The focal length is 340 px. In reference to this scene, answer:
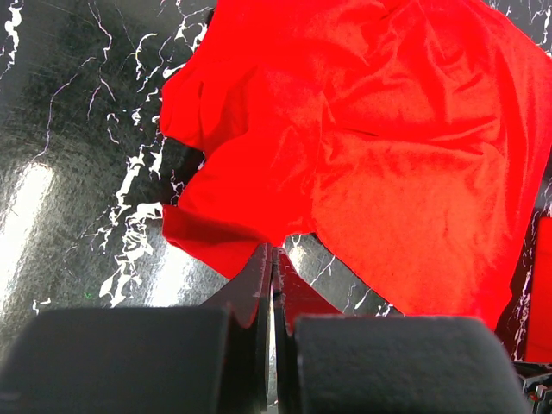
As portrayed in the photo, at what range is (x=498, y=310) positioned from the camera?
1.628ft

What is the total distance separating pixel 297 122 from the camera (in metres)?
0.266

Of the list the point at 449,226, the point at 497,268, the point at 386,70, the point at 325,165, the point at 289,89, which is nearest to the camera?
the point at 289,89

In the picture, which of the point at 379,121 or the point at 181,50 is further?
the point at 379,121

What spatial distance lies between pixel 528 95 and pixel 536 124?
4.5 centimetres

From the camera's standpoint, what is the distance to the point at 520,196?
48.4 cm

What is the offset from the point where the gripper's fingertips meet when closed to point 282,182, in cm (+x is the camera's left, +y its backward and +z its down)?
(-0.6, -10.5, -4.0)

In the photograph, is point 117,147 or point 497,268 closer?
point 117,147

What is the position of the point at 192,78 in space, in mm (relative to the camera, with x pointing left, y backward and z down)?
(69, -272, -107)

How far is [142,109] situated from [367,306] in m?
0.308

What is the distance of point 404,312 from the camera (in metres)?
0.404

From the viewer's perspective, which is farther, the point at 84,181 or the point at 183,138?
the point at 183,138

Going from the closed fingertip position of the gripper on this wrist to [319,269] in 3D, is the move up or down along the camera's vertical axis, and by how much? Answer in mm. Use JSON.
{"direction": "down", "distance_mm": 43}

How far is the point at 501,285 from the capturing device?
1.600 feet

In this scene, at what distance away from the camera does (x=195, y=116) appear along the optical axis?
0.276 m

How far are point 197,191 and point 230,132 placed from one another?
0.070 m

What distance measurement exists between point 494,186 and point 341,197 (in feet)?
0.858

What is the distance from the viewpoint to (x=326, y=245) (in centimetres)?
35.0

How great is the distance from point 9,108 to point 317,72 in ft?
0.802

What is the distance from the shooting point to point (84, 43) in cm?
24.2

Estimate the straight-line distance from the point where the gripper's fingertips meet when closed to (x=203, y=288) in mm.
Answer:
167

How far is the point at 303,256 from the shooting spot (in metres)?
0.340

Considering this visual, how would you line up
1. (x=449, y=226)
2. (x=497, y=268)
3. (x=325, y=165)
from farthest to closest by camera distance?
(x=497, y=268) → (x=449, y=226) → (x=325, y=165)

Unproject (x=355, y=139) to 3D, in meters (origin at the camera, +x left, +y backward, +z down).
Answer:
(-0.080, -0.342, -0.072)

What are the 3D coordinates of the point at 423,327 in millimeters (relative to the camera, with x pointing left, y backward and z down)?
(-15, -34, 12)

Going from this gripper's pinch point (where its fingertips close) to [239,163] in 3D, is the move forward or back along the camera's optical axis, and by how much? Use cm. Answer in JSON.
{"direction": "forward", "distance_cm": 8.8}

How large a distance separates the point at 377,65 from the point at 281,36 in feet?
0.377
